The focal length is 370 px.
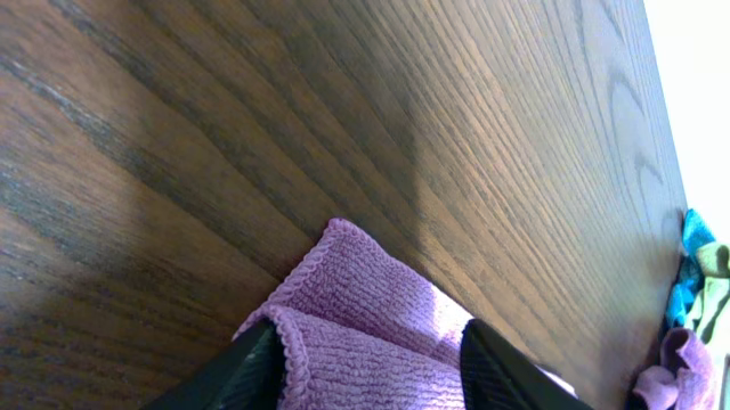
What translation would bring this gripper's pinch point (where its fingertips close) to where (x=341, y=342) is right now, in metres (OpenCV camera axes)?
(-0.006, 0.004, 0.006)

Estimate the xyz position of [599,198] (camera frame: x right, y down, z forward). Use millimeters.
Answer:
(172, -5, 274)

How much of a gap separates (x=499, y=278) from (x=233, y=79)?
0.500ft

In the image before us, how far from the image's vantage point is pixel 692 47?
339 mm

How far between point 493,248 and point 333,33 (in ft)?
0.402

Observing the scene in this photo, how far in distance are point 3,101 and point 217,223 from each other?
0.044 metres

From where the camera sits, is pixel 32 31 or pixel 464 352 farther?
pixel 464 352

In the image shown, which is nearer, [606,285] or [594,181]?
[594,181]

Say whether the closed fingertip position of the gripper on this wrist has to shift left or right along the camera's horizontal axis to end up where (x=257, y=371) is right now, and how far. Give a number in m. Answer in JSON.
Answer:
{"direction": "left", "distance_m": 0.022}

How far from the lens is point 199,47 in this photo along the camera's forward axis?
0.085 m

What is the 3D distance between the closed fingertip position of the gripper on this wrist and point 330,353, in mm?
10

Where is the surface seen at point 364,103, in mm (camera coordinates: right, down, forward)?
(-1, -33, 119)

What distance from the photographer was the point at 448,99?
0.485 feet

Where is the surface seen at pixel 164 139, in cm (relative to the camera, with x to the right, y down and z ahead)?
(-4.6, -1.5, 8.2)

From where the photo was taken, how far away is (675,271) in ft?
1.619

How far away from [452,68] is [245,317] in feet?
0.387

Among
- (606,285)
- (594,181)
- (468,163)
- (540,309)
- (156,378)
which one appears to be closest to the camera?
(156,378)

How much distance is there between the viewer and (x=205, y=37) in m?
0.086

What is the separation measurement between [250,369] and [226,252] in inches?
1.23

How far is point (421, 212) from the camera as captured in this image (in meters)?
0.142

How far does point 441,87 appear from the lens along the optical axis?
14.4cm

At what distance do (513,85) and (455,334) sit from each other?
4.73 inches

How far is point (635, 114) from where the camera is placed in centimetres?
31.8

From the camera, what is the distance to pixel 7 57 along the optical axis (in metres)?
0.065

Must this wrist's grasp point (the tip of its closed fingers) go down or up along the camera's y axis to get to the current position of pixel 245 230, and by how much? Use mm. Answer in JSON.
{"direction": "up", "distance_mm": 27}

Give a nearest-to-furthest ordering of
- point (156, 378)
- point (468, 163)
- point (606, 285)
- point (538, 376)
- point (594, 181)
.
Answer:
point (538, 376), point (156, 378), point (468, 163), point (594, 181), point (606, 285)

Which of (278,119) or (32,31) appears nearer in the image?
(32,31)
